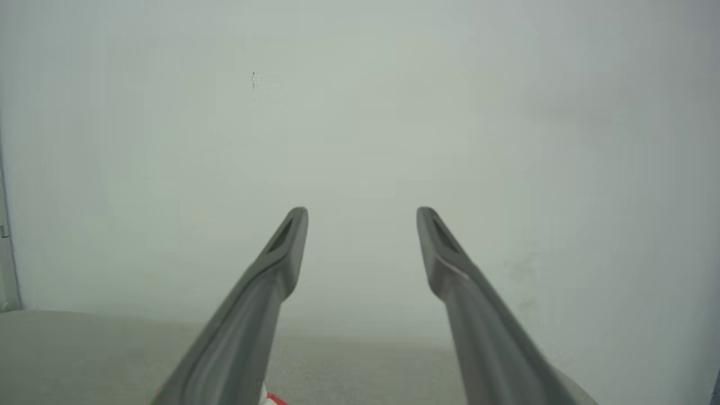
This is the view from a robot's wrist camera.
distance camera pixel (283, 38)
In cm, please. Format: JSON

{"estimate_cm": 61.9}

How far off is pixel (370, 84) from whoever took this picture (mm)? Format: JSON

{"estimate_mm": 614}

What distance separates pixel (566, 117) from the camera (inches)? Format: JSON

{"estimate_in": 23.2}

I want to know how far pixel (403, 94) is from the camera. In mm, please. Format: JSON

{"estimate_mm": 611}

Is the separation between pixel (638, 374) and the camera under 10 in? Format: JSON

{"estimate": false}

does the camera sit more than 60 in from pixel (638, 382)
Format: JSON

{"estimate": false}

